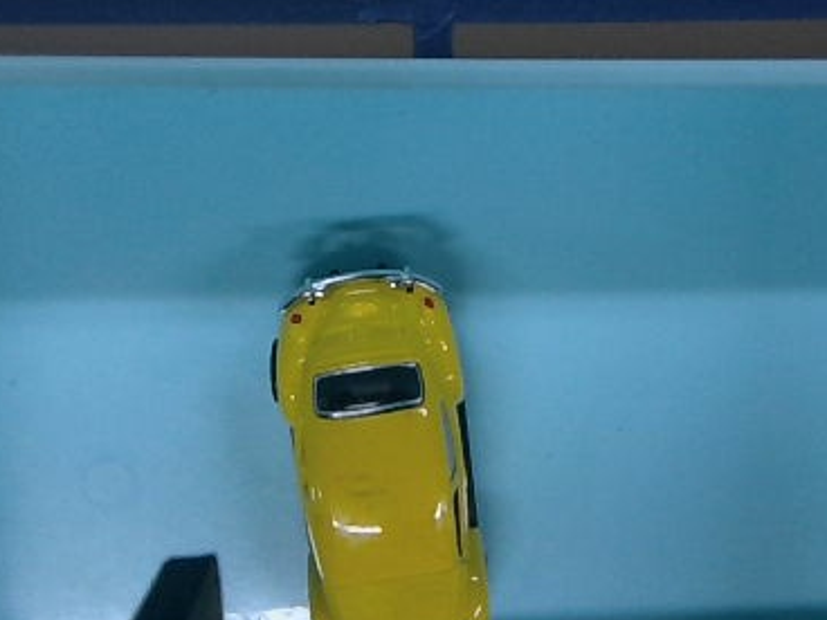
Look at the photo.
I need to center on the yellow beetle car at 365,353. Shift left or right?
Left, that's it.
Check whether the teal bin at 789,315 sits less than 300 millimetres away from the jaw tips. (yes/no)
yes
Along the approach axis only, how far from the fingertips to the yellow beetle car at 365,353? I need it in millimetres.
I'd say 77 millimetres.
